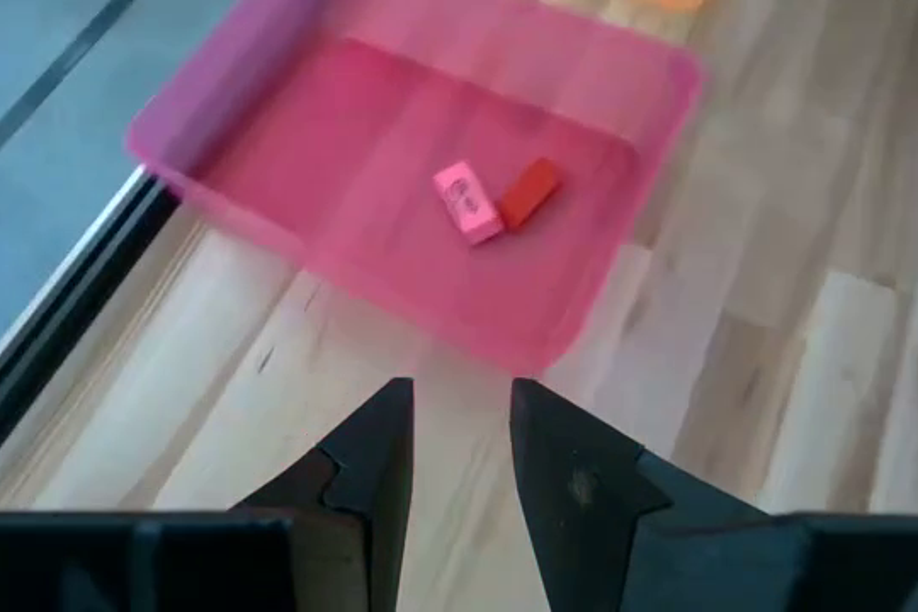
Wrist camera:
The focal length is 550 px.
Keeping the red eraser at 529,189 where it is, which way must the pink bin at 383,170 be moved to reach it, right or left? -> right
What 3D move in camera directions (left/right, up/down, forward/back) takes the pink eraser at 463,199 to the position of the pink bin at 383,170? A rough figure will do. -> left 0.05 m / up 0.02 m / forward 0.02 m
As seen in this image, should the gripper go up or down to move away from the red eraser at 529,189? -> down
